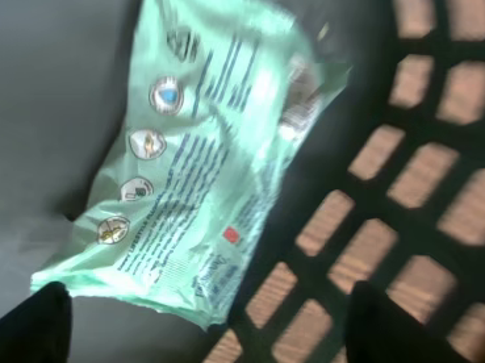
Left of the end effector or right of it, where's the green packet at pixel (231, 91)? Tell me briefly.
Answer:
Right, no doubt.
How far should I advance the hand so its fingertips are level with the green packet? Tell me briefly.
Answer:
6.4 centimetres.
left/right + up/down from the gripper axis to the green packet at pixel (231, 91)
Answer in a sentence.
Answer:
It's 1.1 centimetres to the right and 2.9 centimetres up in the gripper's frame.
